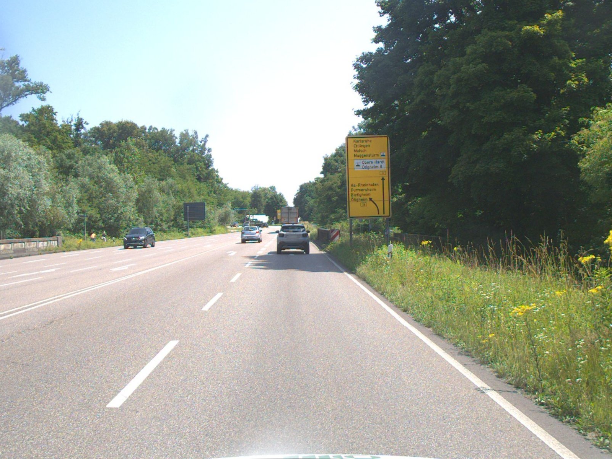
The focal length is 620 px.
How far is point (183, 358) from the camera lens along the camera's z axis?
724 centimetres

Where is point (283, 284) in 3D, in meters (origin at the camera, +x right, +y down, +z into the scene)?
(-0.60, 1.39, 16.47)

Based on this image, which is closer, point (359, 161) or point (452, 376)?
point (452, 376)

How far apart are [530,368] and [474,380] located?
0.63 meters

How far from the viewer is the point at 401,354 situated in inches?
301

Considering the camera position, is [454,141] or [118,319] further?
[454,141]

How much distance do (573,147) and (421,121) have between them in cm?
767

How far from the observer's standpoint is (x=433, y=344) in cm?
831

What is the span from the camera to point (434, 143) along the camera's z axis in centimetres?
2731

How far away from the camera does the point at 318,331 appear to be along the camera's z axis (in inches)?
358

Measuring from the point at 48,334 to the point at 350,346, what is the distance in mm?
4274

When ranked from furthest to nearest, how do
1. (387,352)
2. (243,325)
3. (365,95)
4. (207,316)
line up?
(365,95), (207,316), (243,325), (387,352)

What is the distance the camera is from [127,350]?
760cm

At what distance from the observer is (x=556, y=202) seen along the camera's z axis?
86.9ft

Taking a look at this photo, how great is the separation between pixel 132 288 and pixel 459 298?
851cm

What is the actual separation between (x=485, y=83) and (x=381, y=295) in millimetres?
12240

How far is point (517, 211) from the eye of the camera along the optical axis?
30493 mm

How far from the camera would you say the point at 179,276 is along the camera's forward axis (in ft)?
61.3

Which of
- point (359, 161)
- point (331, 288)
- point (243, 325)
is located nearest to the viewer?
point (243, 325)

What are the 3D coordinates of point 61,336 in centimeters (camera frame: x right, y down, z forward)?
(-337, 141, 849)

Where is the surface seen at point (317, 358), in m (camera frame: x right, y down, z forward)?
(0.13, 1.46, 7.29)

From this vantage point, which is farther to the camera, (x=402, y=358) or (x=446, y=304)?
(x=446, y=304)

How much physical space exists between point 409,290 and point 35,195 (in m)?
56.2
